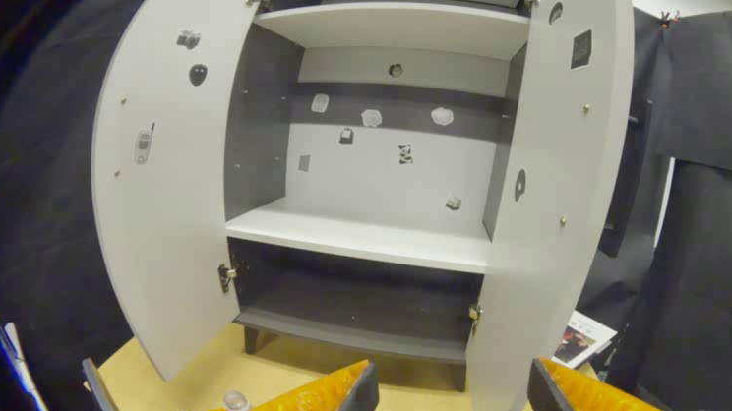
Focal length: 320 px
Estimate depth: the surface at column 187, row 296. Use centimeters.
43.5 cm
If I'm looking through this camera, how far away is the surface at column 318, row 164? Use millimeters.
745 mm
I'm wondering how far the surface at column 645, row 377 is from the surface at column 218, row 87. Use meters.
1.377 m
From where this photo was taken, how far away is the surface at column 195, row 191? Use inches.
17.8 in
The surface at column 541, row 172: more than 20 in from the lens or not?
no
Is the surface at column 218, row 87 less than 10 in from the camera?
no
